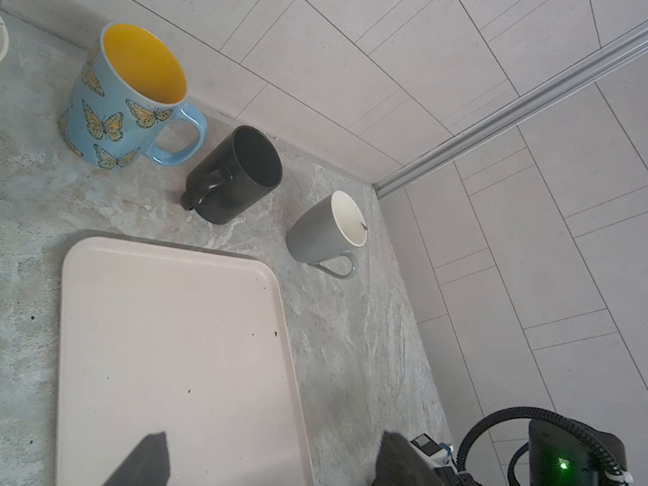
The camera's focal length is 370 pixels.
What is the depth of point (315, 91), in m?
0.630
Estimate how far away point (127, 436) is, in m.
0.321
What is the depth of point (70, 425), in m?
0.294
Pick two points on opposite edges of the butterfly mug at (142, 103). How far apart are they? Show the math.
Real span ~ 12.7 cm
Edge pixels: (114, 168), (167, 49)
Span in the image = sqrt((167 - 114)**2 + (168 - 49)**2) = 130 px
